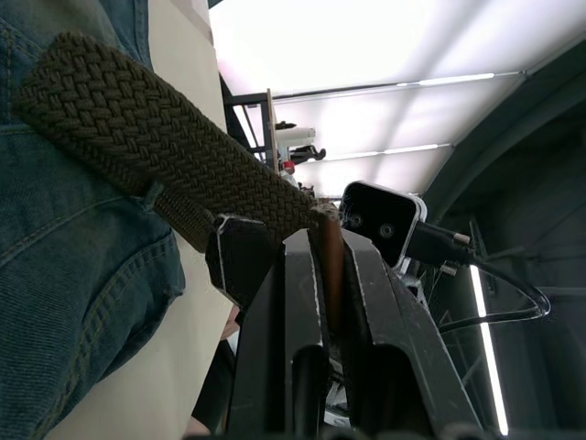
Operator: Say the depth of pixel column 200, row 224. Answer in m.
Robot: 0.216
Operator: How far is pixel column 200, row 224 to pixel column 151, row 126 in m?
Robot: 0.079
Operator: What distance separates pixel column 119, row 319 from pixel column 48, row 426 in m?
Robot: 0.064
